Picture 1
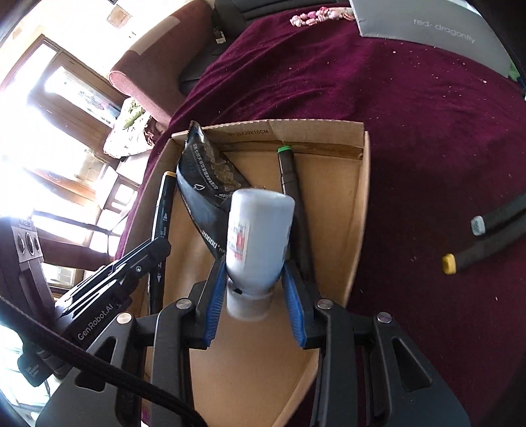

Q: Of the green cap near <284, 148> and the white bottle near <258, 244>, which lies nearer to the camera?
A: The white bottle.
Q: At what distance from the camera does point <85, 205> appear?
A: 207.6 cm.
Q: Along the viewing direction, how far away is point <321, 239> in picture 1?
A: 13.4 cm.
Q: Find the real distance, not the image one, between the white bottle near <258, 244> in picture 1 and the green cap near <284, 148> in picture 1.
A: 9.1 cm.
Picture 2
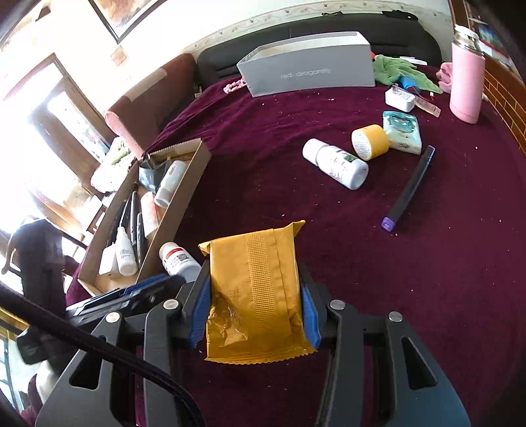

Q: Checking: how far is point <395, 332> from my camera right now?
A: 5.1 cm.
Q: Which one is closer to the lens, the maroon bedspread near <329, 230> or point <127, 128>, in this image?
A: The maroon bedspread near <329, 230>.
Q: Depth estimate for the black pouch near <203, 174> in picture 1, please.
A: 16.0 cm.
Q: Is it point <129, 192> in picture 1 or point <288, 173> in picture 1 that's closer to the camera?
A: Point <288, 173> in picture 1.
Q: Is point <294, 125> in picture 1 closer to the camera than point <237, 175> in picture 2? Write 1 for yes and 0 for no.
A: 1
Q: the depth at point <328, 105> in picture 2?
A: 30.5 cm.
